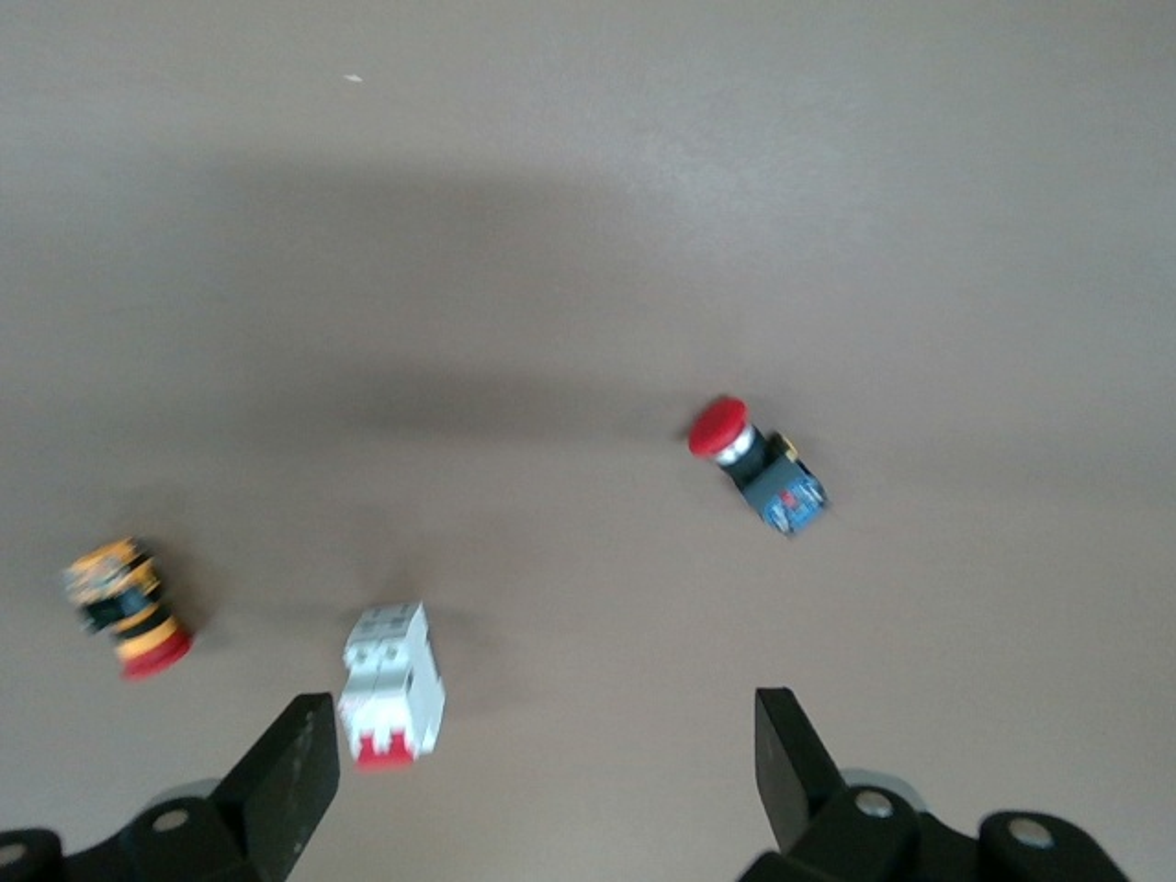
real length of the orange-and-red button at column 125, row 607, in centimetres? It's about 7.9 centimetres long.
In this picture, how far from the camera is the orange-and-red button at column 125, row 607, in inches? Around 15.7 inches.
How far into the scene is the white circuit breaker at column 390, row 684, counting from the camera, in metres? Close to 0.386 metres.
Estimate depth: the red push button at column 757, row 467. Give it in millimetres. Approximately 378 millimetres.
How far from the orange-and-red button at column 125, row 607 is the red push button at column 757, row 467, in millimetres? I get 362 millimetres.
